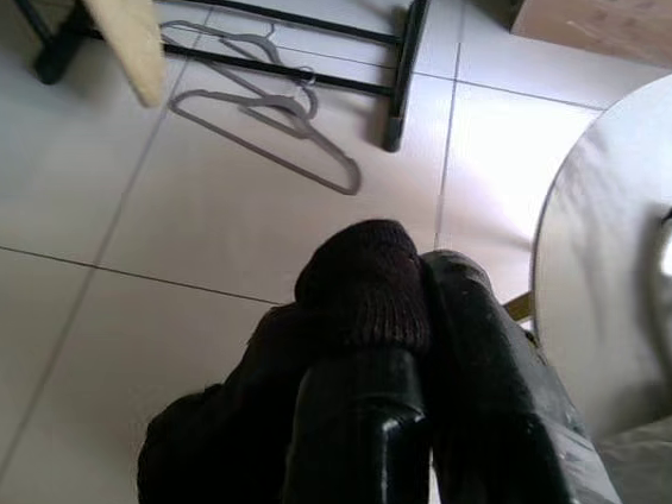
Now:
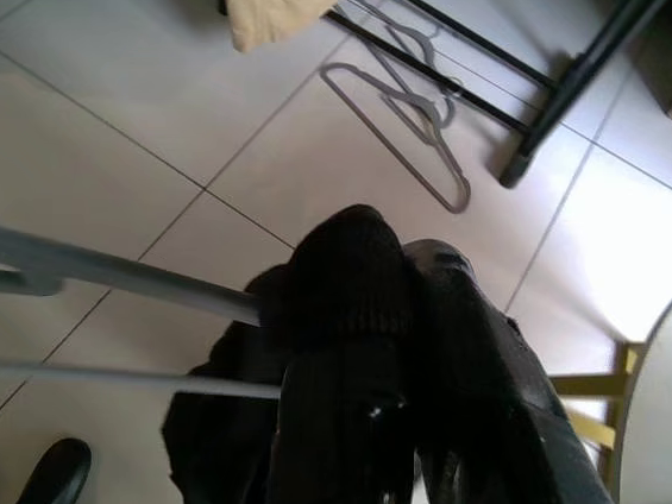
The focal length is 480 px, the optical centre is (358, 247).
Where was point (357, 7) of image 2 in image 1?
[185, 31]
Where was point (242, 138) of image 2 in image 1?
[115, 201]
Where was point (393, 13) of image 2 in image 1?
[223, 25]
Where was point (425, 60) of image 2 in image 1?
[270, 59]
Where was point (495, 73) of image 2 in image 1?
[341, 48]
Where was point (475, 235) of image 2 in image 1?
[379, 208]
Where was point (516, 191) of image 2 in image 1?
[402, 151]
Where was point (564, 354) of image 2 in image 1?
[500, 285]
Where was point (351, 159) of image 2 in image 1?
[233, 181]
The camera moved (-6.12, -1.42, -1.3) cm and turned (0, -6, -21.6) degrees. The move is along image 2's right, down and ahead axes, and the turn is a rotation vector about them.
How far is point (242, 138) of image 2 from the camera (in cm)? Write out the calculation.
Match in image 1: (115, 201)
Lens distortion: small
Without the rotation = (115, 201) rotated by (0, 6, 21.6) degrees = (206, 130)
Parallax in x = 206 - 242 = -36 px
Pixels from centre = 206 - 358 = -152 px
Depth = (focal length * move right - pixels from centre * move ahead) / parallax = (480 * (-6.12) - (-152) * (-1.3)) / (-36) = (-2937.6 - 197.6) / (-36) = -3135.2 / (-36) = 87.1 cm
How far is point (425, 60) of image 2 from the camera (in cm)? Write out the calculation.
Match in image 1: (270, 59)
Lens distortion: small
Without the rotation = (270, 59) rotated by (0, 6, 21.6) degrees = (395, 50)
Parallax in x = 395 - 425 = -30 px
Pixels from centre = 395 - 358 = 37 px
Depth = (focal length * move right - pixels from centre * move ahead) / parallax = (480 * (-6.12) - 37 * (-1.3)) / (-30) = (-2937.6 - (-48.1)) / (-30) = -2889.5 / (-30) = 96.3 cm
